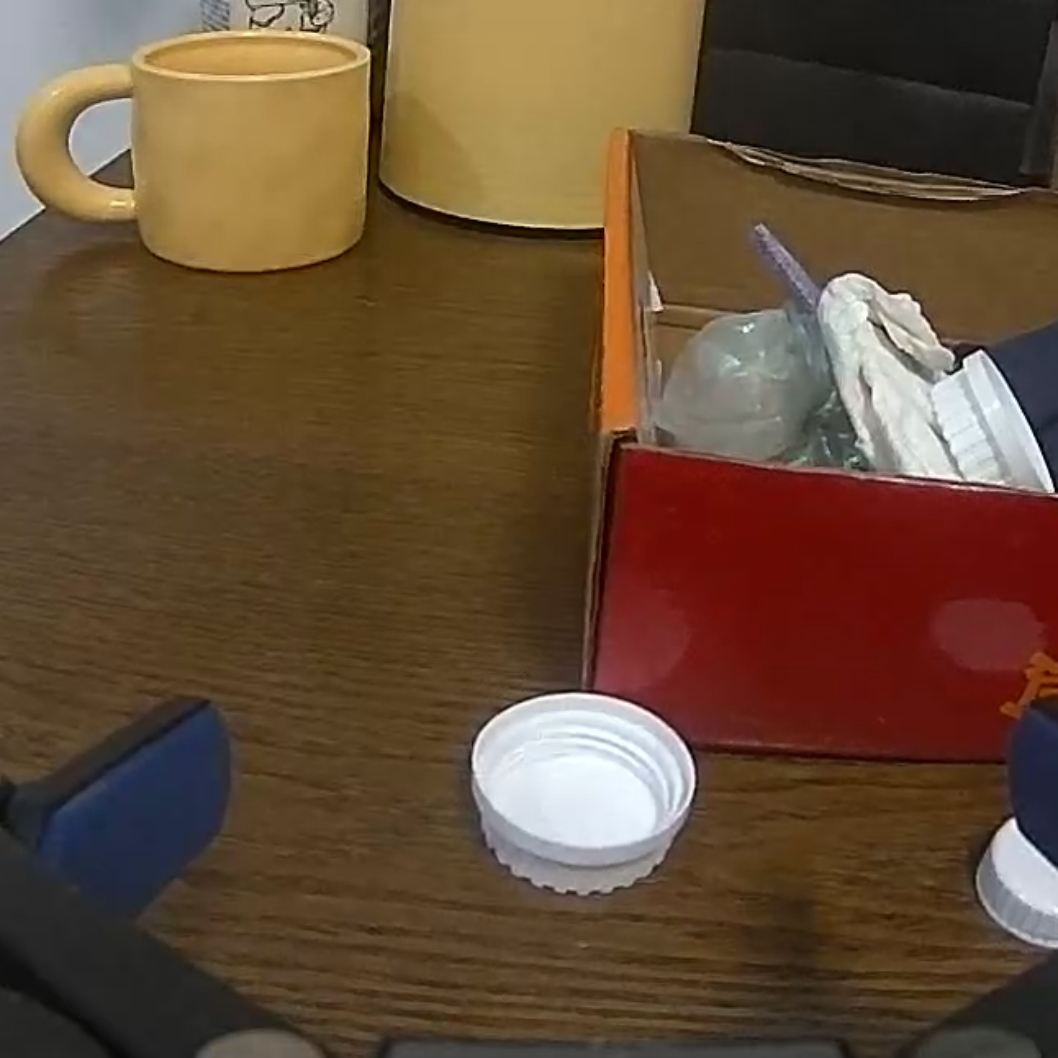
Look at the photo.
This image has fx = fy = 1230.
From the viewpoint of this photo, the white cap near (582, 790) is twenty-two centimetres away.
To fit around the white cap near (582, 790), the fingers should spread four centimetres.
